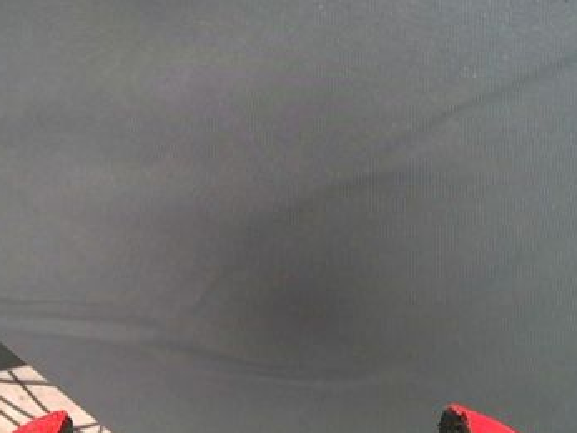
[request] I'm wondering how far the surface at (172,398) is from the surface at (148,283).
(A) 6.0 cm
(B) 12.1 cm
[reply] A
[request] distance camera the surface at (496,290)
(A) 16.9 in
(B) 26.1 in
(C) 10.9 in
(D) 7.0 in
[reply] C
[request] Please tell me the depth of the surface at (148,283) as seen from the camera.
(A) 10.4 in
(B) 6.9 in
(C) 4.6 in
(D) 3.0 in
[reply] A
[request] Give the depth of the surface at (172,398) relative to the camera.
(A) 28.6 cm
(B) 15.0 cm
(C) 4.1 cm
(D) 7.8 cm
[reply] A
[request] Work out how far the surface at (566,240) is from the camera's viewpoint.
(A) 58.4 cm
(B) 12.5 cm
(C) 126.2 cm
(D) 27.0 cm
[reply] D
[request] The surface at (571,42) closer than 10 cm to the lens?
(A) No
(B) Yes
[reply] A
